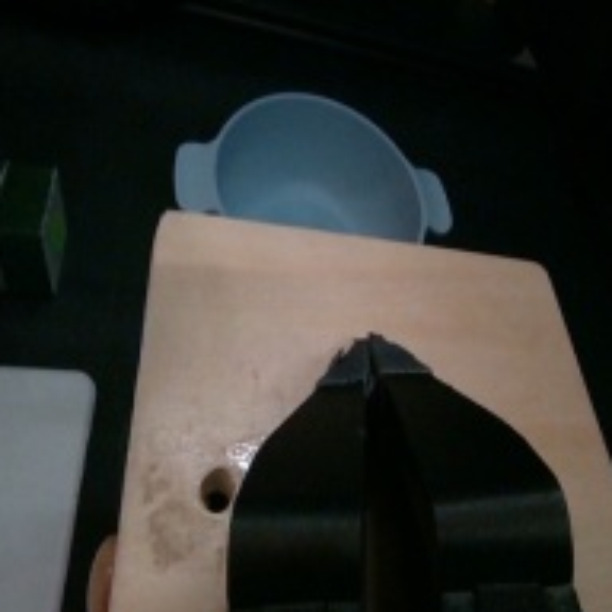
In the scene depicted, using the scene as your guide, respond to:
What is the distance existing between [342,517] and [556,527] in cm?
3.1

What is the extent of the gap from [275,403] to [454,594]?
2.88 inches

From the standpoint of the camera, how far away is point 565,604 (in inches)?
2.70

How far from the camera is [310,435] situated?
8.9 cm

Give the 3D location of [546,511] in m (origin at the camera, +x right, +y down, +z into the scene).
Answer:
(0.035, 0.022, 0.070)

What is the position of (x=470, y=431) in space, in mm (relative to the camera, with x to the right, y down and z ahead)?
(29, 17, 86)

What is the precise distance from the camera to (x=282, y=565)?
72mm

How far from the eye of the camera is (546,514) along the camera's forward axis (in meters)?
0.070

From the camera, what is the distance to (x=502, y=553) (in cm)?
7.0

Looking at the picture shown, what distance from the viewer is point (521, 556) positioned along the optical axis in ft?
0.228

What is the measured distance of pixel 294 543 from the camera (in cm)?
7.2

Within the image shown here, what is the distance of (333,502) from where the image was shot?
0.074m

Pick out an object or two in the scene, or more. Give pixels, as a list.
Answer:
- bowl (313, 167)
- wooden box (256, 342)

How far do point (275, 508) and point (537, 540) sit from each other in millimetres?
38
